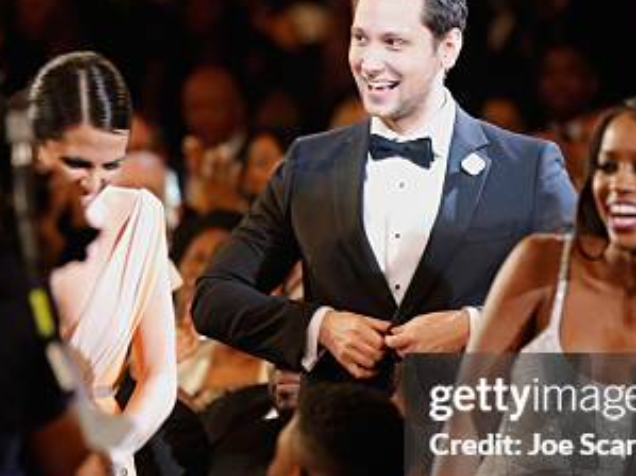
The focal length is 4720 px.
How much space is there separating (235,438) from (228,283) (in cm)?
209

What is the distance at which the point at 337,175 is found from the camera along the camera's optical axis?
10.6 metres

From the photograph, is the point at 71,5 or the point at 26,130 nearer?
the point at 26,130

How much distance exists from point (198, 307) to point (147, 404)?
21.9 inches

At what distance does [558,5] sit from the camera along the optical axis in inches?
733

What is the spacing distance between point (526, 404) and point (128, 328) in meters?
1.82

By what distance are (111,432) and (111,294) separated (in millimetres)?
3655

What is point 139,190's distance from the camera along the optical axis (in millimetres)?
10639

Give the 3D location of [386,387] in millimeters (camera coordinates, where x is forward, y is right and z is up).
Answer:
(10156, 146, -323)

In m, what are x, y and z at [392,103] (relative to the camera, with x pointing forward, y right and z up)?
(10.48, 0.17, 0.30)

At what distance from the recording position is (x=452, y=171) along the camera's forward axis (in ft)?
34.2

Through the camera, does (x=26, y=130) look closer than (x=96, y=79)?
Yes

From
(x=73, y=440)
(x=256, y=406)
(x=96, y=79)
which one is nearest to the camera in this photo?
(x=73, y=440)

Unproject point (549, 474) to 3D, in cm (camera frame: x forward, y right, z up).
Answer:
(863, 42, -43)

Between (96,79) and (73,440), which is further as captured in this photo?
(96,79)

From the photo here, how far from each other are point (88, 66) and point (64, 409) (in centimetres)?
362

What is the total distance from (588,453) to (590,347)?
196 millimetres

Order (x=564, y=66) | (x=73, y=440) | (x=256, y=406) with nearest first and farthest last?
(x=73, y=440) → (x=256, y=406) → (x=564, y=66)

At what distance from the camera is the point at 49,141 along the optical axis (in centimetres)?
1014

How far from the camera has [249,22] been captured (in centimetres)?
2000

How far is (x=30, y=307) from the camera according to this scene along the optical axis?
6.49 meters

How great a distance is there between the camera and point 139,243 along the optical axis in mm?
10365

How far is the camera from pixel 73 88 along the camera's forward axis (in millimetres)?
10116
